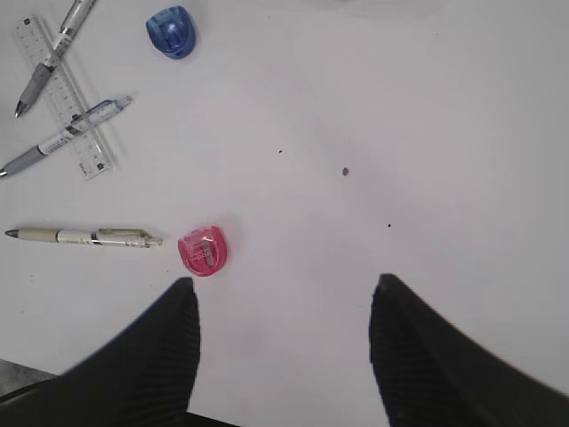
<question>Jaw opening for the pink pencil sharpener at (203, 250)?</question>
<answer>40 millimeters</answer>
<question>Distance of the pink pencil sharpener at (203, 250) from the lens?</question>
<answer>371 millimeters</answer>
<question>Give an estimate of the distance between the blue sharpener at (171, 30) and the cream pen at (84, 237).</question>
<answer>197 millimeters</answer>
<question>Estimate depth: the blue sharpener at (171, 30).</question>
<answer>377 millimeters</answer>
